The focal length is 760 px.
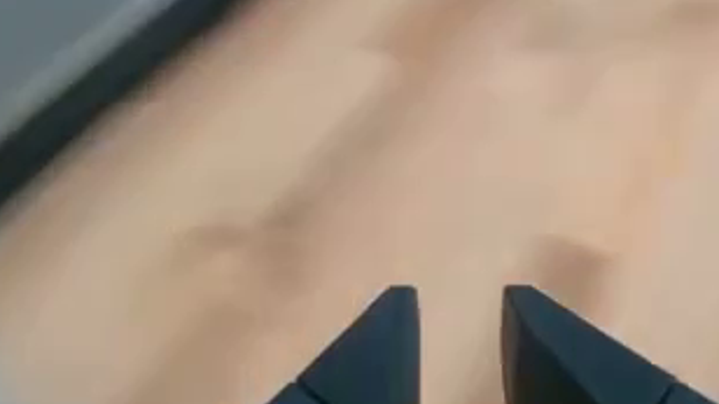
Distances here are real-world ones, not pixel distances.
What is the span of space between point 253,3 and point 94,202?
14.3 cm

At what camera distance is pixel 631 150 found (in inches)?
13.21

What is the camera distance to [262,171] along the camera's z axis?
33.2 cm

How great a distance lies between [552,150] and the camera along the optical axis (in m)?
0.336

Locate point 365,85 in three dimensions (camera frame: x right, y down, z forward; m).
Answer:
(0.003, -0.056, 0.364)

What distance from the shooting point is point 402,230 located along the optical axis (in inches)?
12.28

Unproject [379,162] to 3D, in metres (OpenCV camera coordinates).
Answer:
(0.009, -0.018, 0.334)

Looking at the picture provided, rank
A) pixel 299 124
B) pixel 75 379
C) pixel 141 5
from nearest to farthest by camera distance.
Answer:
1. pixel 75 379
2. pixel 299 124
3. pixel 141 5

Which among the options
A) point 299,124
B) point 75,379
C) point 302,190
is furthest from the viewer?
point 299,124

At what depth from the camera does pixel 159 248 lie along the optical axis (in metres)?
0.309

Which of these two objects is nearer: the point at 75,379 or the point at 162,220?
the point at 75,379

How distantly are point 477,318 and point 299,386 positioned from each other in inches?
8.61

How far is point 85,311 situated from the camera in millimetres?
292

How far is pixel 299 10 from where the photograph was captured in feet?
1.307

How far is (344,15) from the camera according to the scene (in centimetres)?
39.7

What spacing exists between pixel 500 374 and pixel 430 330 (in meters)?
0.031

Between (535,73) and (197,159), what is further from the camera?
(535,73)

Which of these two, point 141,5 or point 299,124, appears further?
point 141,5

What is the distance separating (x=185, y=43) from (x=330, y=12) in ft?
0.249

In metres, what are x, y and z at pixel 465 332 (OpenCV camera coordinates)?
(0.040, 0.049, 0.283)

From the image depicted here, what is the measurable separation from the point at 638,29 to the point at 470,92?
0.103 metres

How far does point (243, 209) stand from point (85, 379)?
90mm

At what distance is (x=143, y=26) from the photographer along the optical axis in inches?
14.54
